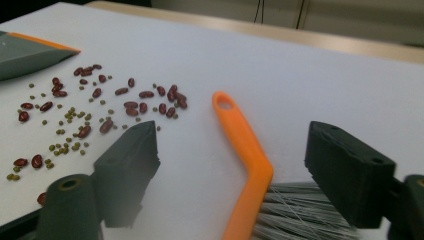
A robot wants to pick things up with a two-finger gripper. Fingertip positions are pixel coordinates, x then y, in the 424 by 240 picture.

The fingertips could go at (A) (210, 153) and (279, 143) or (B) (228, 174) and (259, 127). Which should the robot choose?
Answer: A

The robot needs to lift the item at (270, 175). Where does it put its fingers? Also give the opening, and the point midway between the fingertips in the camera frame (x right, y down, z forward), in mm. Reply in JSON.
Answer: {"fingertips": [[217, 145], [266, 139]], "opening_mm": 46, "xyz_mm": [28, 21, 197]}

